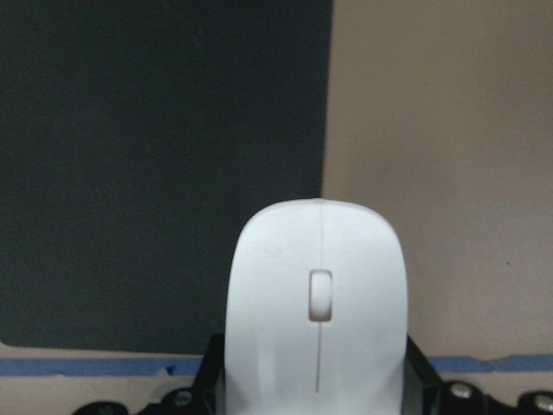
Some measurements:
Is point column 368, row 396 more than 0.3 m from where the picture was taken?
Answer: no
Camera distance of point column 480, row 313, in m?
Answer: 0.213
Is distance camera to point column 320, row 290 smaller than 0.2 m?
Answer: yes
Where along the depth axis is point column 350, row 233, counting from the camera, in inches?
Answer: 5.7
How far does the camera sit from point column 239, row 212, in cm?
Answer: 20.0
